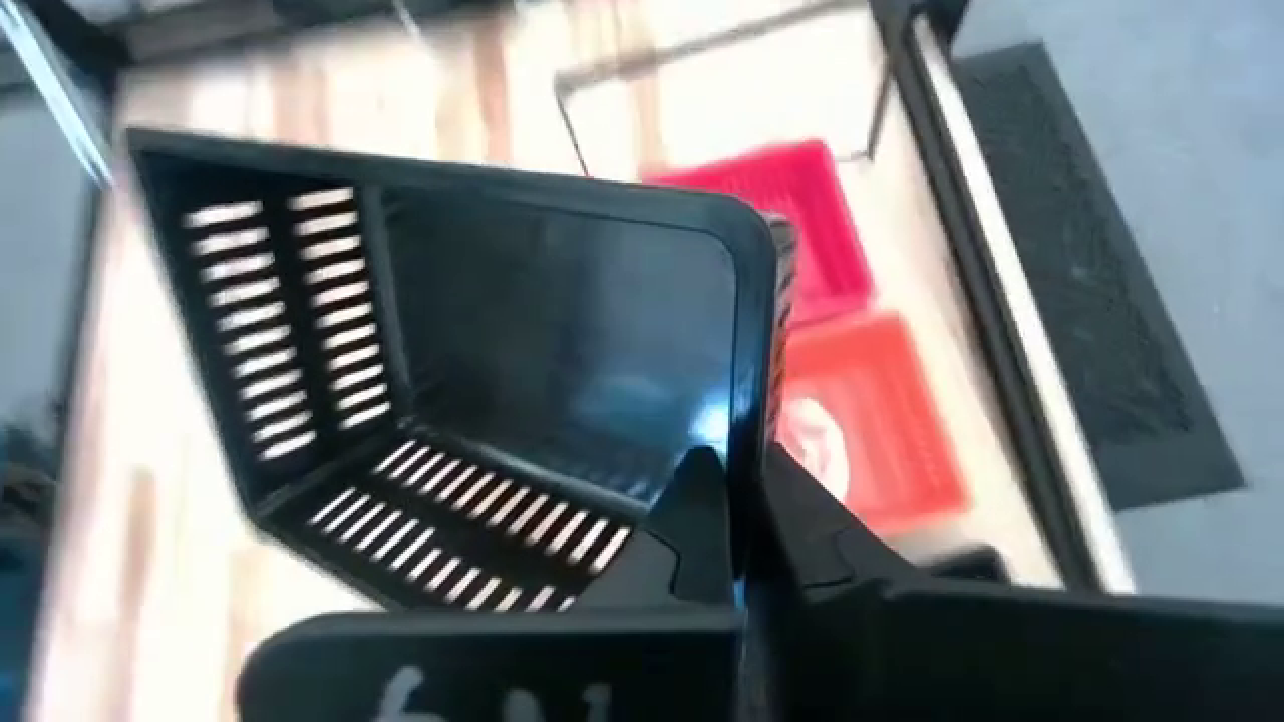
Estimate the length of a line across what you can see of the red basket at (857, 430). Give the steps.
Physical size ~ 11.7 cm
Opposite edges: (821, 323), (896, 531)
Size in pixels = sqrt((896 - 821)**2 + (531 - 323)**2) = 221 px
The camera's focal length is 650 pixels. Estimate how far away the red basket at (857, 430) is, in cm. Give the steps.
Depth = focal length * physical size / size in pixels = 650 * 11.7 / 221 = 34.4 cm
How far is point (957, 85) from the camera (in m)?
0.532
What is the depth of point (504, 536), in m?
0.165
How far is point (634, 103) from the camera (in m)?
0.572
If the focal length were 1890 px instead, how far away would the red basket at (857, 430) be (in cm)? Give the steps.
Depth = focal length * physical size / size in pixels = 1890 * 11.7 / 221 = 100.1 cm
